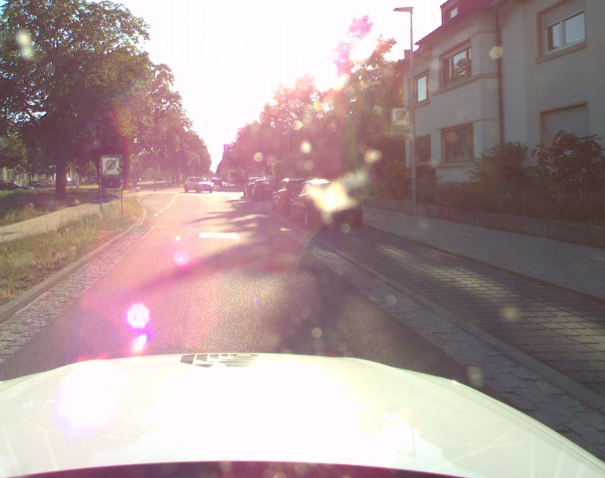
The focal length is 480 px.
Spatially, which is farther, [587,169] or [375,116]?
[375,116]

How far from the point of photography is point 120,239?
11101mm

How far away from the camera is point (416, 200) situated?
1955 cm

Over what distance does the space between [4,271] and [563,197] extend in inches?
499

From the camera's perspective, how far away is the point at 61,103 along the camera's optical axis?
62.2ft

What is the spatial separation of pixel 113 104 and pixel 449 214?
1694cm

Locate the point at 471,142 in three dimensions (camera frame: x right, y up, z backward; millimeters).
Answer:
(5987, 3597, -18772)

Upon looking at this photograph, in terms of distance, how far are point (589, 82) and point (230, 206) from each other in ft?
54.8

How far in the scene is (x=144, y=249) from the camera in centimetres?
1009

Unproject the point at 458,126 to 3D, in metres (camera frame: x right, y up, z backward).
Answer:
(5.73, 4.36, -19.33)

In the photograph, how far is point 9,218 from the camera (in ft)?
43.8

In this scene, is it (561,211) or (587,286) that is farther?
(561,211)

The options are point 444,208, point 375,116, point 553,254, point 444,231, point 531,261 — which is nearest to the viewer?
point 531,261

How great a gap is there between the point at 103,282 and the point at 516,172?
46.8 feet

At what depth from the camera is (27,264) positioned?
751cm

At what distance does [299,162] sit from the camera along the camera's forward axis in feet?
122

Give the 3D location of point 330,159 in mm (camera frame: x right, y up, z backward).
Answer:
(1516, 5084, -31128)

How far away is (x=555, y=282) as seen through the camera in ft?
23.9

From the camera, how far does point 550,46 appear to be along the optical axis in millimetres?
15484

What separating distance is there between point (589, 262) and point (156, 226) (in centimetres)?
1116

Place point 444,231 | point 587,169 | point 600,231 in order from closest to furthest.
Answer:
point 600,231 → point 444,231 → point 587,169

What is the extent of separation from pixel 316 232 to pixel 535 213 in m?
5.26

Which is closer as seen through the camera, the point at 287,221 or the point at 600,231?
the point at 600,231
